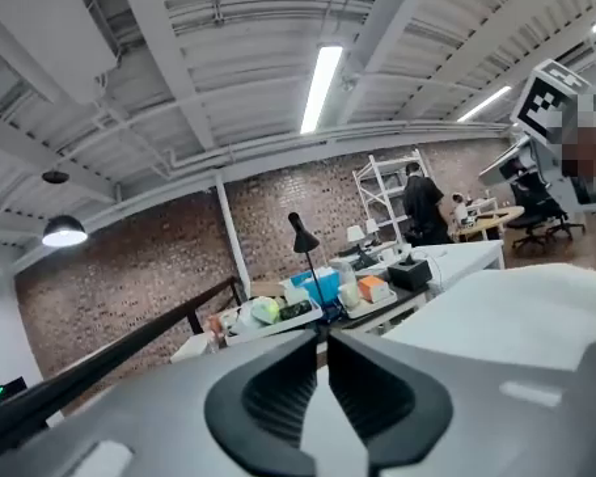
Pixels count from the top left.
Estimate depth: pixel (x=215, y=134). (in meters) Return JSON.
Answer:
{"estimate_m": 2.572}
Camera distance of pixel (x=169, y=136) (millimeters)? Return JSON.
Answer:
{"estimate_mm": 2251}
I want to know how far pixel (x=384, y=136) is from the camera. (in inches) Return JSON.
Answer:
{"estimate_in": 129.5}
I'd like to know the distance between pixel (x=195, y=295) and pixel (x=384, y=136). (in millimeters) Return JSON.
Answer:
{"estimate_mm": 4212}
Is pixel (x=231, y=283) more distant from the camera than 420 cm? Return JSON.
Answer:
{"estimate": false}
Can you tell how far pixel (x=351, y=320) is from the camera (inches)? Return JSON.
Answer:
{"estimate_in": 29.8}
